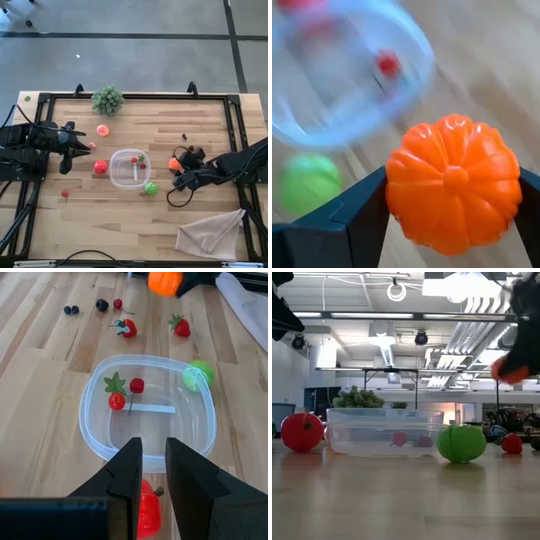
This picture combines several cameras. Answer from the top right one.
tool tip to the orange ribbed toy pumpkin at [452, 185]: 2.8cm
